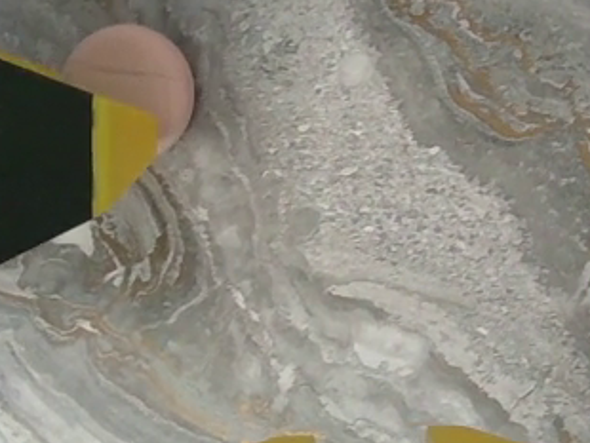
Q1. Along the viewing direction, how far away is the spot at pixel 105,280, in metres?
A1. 0.287 metres.

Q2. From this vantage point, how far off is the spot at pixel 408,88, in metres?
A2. 0.239 metres.

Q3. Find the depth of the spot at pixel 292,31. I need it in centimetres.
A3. 25.9 centimetres.

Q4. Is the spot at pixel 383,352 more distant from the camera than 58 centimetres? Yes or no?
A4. No.

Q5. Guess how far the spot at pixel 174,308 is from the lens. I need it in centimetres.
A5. 27.3 centimetres.

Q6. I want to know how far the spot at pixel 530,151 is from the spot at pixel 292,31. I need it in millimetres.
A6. 94 millimetres.

